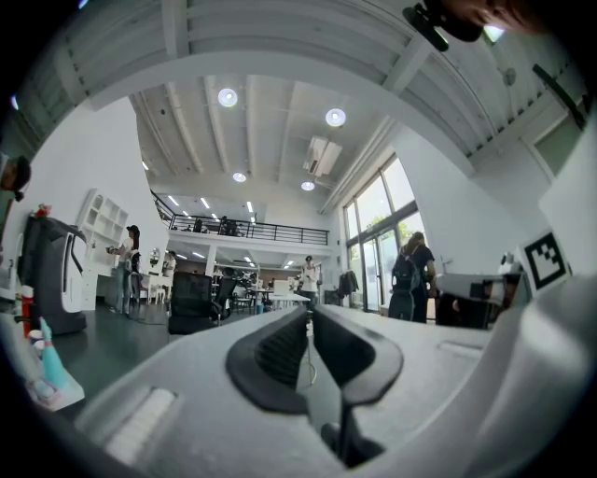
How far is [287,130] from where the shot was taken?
3.96 meters

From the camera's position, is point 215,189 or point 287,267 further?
point 287,267

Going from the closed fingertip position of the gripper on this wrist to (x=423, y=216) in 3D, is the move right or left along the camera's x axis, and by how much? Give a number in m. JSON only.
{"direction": "right", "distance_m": 2.249}

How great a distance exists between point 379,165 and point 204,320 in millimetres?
5126

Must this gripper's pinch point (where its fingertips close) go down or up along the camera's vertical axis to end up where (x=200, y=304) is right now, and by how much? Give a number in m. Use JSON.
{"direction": "down", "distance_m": 0.727}

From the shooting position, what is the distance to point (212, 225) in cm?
543.5

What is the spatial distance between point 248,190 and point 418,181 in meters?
6.26

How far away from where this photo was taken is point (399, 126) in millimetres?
2607

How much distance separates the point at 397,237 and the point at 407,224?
38.9 centimetres

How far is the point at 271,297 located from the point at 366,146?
14.142 ft

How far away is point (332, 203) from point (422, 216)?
3.96 meters

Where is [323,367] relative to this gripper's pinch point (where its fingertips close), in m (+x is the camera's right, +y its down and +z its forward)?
(0.185, 1.350, 1.071)

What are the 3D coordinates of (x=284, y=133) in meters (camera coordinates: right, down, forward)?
(-0.675, -3.471, 4.078)

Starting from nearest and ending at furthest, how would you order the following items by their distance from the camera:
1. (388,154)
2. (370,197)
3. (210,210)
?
(388,154) → (370,197) → (210,210)

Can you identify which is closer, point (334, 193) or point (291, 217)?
point (334, 193)

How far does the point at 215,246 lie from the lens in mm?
4860

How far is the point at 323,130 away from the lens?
392.0 centimetres

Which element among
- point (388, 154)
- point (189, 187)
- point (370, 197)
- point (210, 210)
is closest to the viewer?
point (388, 154)

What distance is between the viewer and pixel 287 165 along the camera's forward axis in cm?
546.3

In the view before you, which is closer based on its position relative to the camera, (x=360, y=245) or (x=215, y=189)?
(x=360, y=245)

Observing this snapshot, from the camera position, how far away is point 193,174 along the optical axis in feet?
17.81

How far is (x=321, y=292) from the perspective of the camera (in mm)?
5448

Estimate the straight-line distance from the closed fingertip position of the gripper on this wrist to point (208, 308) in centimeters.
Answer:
184.7

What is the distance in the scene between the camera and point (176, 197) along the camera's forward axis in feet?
18.66

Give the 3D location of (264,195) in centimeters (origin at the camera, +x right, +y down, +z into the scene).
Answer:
(-187.2, -189.1, 621.9)

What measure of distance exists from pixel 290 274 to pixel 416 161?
752.5 centimetres

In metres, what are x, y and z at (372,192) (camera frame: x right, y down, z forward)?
(2.189, -1.421, 4.215)
